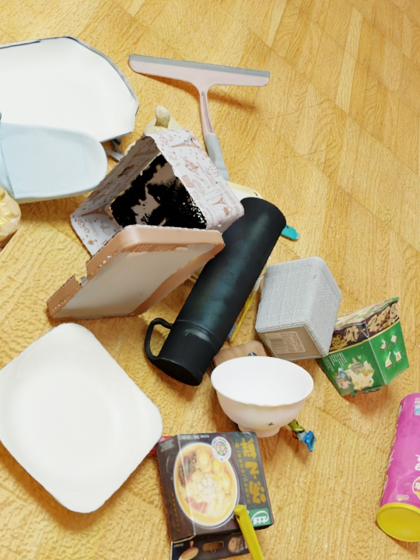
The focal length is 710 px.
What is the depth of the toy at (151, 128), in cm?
98.5
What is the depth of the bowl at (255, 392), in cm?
83.5
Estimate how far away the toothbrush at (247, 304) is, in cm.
99.6
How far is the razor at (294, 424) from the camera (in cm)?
89.9
